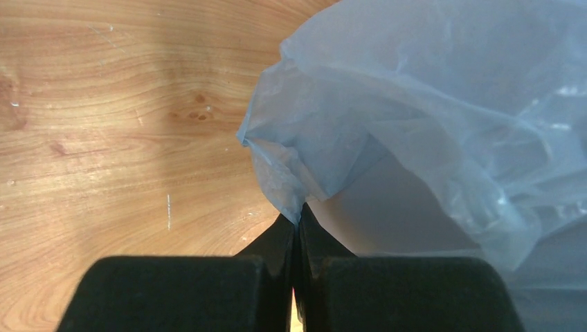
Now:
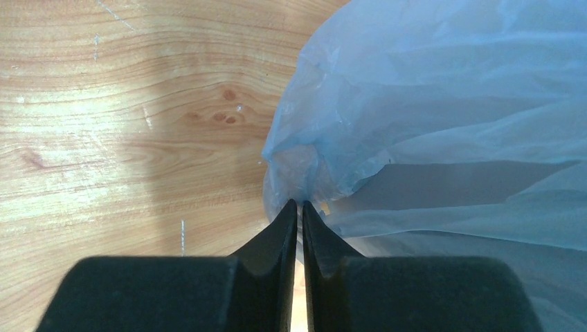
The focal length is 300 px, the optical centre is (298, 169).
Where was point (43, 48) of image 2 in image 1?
[64, 69]
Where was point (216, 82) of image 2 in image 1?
[189, 89]
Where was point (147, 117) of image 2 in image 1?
[139, 117]
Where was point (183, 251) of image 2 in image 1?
[169, 218]
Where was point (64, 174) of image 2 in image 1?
[79, 159]
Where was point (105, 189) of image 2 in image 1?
[109, 170]
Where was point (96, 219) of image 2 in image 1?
[103, 193]
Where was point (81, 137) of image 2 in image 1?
[91, 132]
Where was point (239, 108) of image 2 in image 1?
[208, 108]
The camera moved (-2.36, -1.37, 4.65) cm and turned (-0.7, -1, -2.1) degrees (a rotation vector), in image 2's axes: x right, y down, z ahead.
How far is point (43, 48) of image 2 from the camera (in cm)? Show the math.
In image 1: (64, 69)
Lens distortion: small
Without the rotation = (64, 69) rotated by (0.7, 1, 2.1) degrees = (75, 58)
Parallax in x = 75 - 43 = 32 px
Pixels from centre = 75 - 298 = -223 px
Depth = (focal length * move right - pixels from centre * move ahead) / parallax = (300 * (-2.36) - (-223) * 4.65) / 32 = (-708 - (-1036.95)) / 32 = 328.95 / 32 = 10.3 cm
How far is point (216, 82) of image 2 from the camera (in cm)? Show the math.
In image 1: (189, 89)
Lens distortion: small
Without the rotation = (189, 89) rotated by (0.7, 1, 2.1) degrees = (198, 82)
Parallax in x = 198 - 216 = -18 px
Pixels from centre = 198 - 298 = -100 px
Depth = (focal length * move right - pixels from centre * move ahead) / parallax = (300 * (-2.36) - (-100) * 4.65) / (-18) = (-708 - (-465)) / (-18) = -243 / (-18) = 13.5 cm
